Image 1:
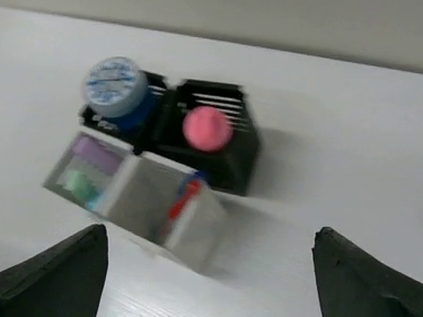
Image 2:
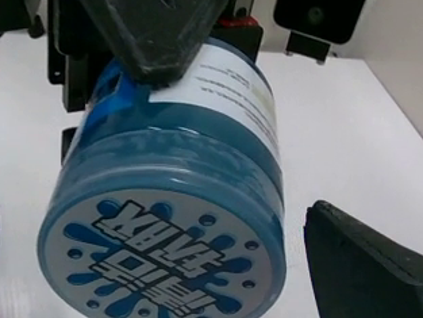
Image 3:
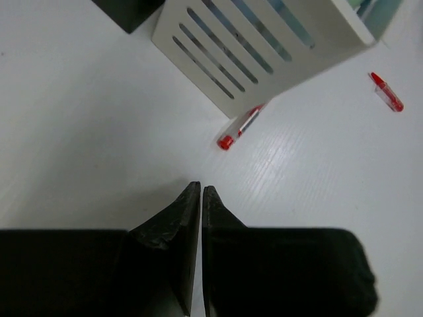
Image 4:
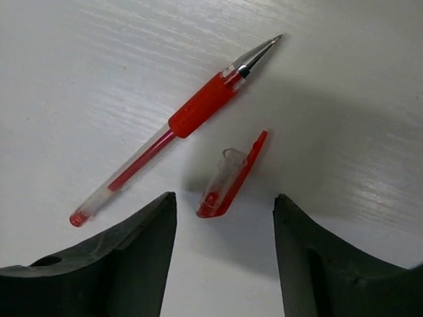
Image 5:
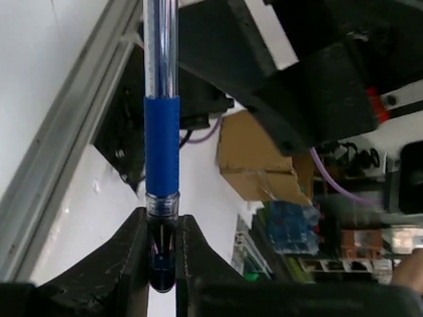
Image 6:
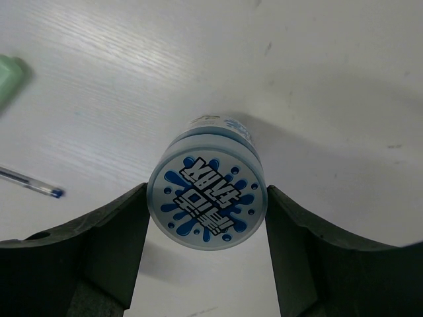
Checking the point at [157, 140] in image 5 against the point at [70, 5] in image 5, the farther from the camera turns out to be the point at [70, 5] in image 5.
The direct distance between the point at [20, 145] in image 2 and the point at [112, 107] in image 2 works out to 17 inches.
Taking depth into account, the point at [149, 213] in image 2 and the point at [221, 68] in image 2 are 2 inches apart.
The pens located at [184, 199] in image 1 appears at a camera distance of 17 inches.
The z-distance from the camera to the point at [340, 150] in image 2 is 29 inches.
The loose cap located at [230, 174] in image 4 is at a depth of 6 inches.
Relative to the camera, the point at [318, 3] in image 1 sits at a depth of 20 inches.
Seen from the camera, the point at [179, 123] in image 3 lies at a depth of 7 inches.
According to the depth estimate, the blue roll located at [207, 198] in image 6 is 5 inches from the camera.
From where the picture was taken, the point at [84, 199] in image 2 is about 5 inches away.
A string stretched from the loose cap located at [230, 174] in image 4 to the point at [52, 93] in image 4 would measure 3 inches.
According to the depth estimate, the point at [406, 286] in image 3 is 10 inches from the camera.
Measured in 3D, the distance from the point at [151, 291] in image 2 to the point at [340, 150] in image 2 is 24 inches.
